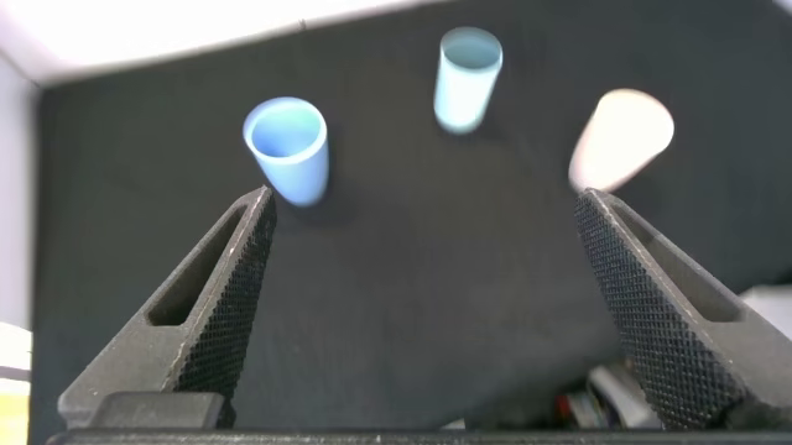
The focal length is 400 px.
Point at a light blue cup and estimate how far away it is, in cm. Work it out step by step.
Pixel: (285, 129)
Edges: (267, 101), (322, 193)
Size in pixels = √((322 - 267)² + (193 - 101)²) = 107 px
Physical size ≈ 11.5 cm
Depth = focal length · physical size / size in pixels = 400 · 11.5 / 107 = 43.0 cm
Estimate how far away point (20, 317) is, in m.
0.40
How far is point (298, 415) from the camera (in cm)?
36.6
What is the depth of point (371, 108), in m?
0.54
